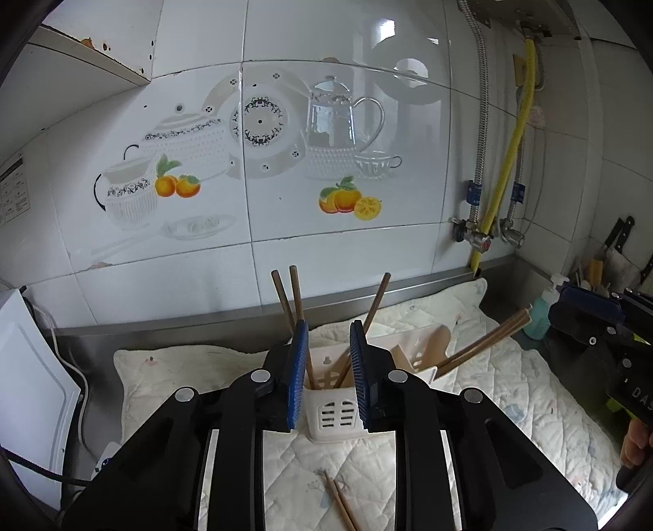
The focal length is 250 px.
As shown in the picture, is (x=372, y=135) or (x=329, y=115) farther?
(x=372, y=135)

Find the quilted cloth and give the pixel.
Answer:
(531, 409)

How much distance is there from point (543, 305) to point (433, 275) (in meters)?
0.291

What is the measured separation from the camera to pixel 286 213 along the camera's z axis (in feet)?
1.108

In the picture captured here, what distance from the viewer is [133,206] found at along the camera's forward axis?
0.258 m

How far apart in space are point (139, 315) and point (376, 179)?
17.39 inches

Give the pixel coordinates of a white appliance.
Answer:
[25,388]

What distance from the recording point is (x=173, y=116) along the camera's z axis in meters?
0.228

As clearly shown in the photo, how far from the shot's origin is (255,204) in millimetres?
319

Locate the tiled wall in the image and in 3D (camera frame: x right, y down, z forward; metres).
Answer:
(286, 163), at (-0.056, -0.130, 0.307)

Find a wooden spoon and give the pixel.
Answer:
(439, 341)

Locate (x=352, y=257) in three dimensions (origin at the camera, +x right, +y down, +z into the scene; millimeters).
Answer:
(38, -11, 404)

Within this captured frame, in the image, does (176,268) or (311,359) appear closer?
(311,359)

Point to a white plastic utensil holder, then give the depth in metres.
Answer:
(337, 413), 0.247 metres

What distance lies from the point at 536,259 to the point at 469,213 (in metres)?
0.282

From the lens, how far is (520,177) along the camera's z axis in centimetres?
39.0

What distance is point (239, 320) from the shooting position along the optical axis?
1.180 feet

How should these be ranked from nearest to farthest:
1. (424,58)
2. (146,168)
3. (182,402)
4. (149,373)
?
1. (182,402)
2. (146,168)
3. (424,58)
4. (149,373)

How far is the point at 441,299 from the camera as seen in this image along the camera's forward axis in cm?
46.4

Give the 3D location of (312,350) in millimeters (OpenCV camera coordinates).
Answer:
(-19, 97, 272)

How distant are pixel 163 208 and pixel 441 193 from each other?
0.442 meters

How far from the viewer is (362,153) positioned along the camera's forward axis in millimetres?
330
